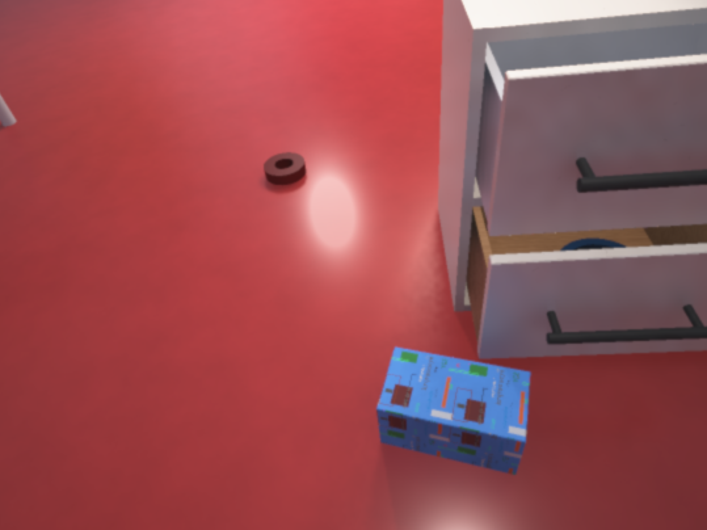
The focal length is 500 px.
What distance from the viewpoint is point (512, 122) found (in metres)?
0.36

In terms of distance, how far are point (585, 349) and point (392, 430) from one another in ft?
0.73

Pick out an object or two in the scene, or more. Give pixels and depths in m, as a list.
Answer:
- box (455,409): 0.439 m

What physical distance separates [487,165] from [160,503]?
434 mm

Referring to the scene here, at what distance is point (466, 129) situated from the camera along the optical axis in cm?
43.6

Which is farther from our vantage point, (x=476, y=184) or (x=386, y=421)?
(x=476, y=184)

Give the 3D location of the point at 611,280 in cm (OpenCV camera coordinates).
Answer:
(23.1, 1.4, 44.8)

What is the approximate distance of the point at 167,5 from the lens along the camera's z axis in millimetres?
1613

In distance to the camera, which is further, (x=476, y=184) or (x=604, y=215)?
(x=476, y=184)

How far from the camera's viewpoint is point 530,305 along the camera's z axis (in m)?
0.47

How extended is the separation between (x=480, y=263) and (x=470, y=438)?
0.17m

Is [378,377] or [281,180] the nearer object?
[378,377]

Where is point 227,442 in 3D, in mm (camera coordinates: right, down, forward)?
(-128, 181, 509)

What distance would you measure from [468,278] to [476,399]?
18.3cm

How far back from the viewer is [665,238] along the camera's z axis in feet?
1.97

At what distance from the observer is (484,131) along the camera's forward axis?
44.9 cm

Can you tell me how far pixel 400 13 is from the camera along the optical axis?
4.435 feet

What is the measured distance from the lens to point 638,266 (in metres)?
0.44
